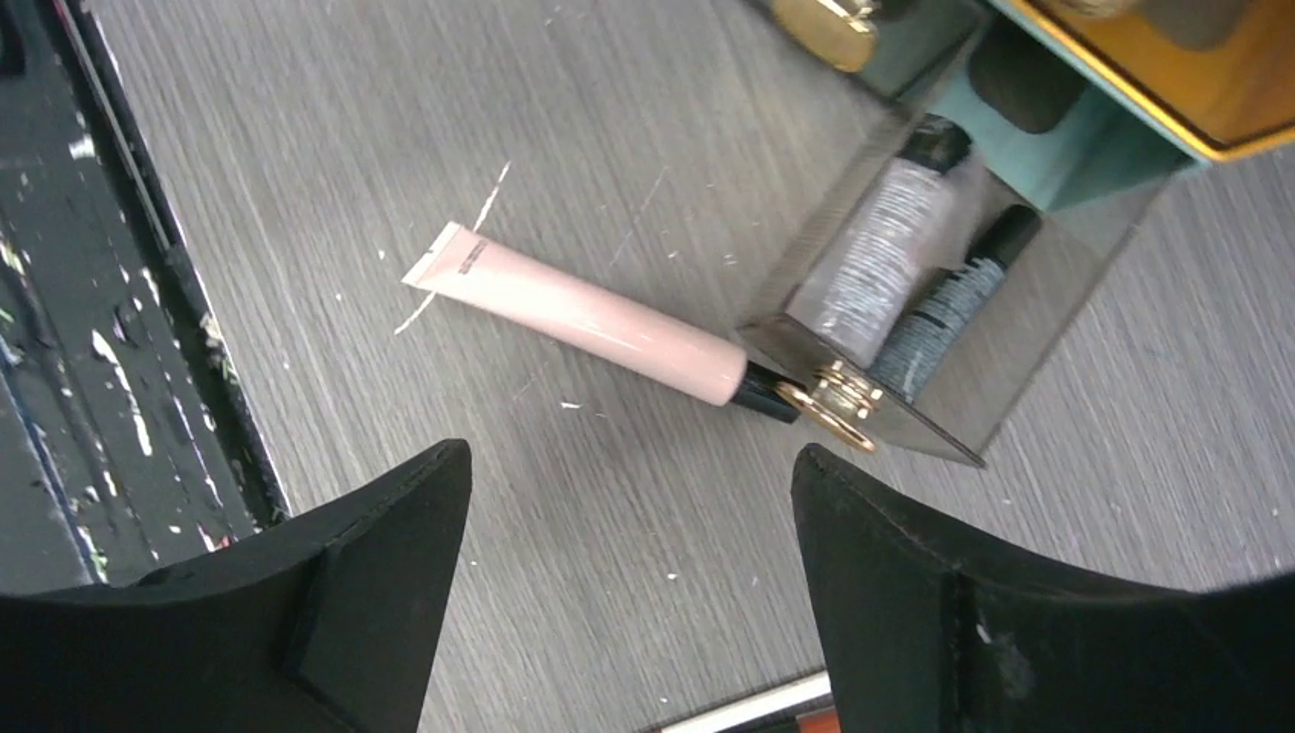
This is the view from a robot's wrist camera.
[request] How long is the pinkish tube from one end to the other? Report lengths in m.
[reply] 0.134m.
[request] Give your best guess for how wide the pinkish tube is. Report lengths in m.
[reply] 0.023m.
[request] Give me the direct distance from the pinkish tube at (469, 268) to the gold knob at (851, 41). Report lengths in m.
[reply] 0.153m.
